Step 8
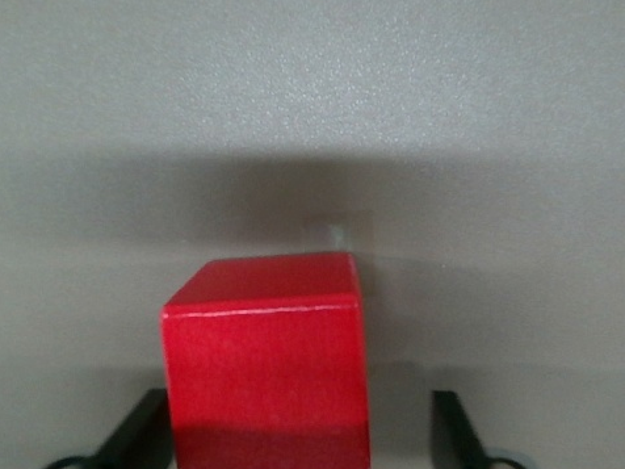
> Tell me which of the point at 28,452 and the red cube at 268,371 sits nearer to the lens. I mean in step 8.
Comparing how far the point at 28,452 and the red cube at 268,371 are from the camera, the nearer is the red cube at 268,371.
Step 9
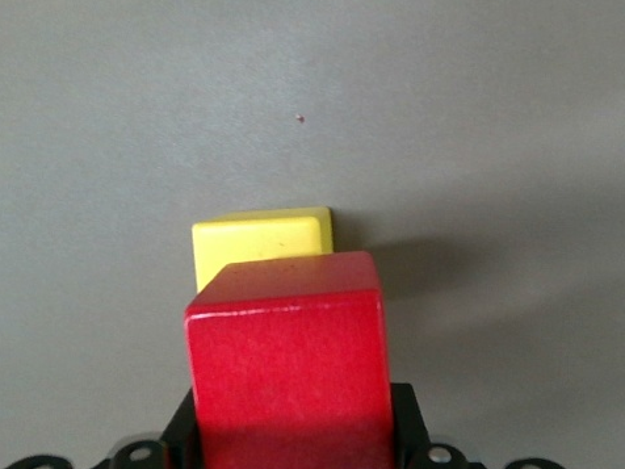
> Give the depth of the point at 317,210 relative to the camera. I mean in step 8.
Looking through the camera, the point at 317,210 is about 6.8 inches away.
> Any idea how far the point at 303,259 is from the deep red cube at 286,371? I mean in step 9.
The point at 303,259 and the deep red cube at 286,371 sit about 2.2 inches from each other.
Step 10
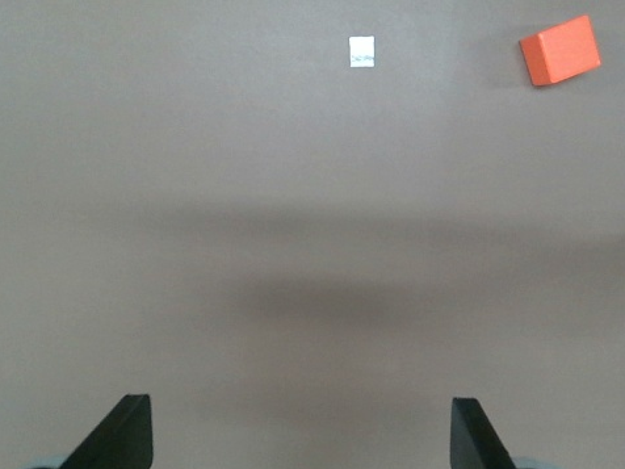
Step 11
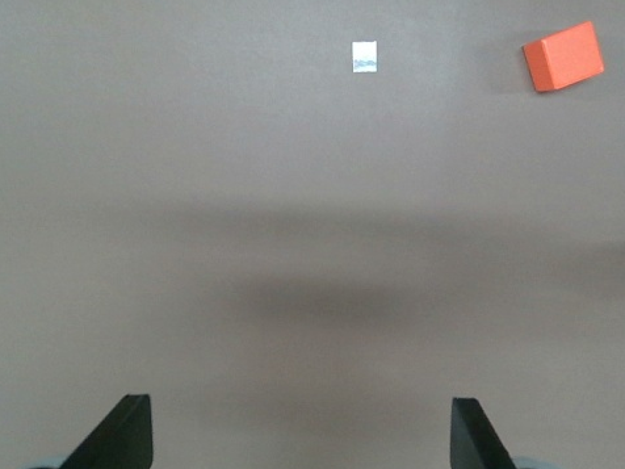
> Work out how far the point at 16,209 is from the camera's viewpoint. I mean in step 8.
As far as I can tell, the point at 16,209 is 6.8 inches from the camera.
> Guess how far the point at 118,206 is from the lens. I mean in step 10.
The camera is separated from the point at 118,206 by 22.1 inches.
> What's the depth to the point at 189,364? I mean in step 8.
From the lens, the point at 189,364 is about 4.9 inches away.
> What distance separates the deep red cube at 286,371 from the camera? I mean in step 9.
The distance between the lens and the deep red cube at 286,371 is 5.1 inches.
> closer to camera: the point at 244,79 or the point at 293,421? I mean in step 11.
Comparing the point at 244,79 with the point at 293,421, the nearer to the camera is the point at 244,79.
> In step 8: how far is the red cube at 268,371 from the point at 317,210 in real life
The direct distance between the point at 317,210 and the red cube at 268,371 works out to 2.6 inches.
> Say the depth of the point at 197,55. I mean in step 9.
The point at 197,55 is at a depth of 9.2 inches.
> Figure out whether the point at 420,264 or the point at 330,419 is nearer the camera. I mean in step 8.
Comparing how far the point at 330,419 and the point at 420,264 are from the camera, the nearer is the point at 330,419.
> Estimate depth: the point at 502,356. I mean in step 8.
The depth of the point at 502,356 is 7.1 inches.
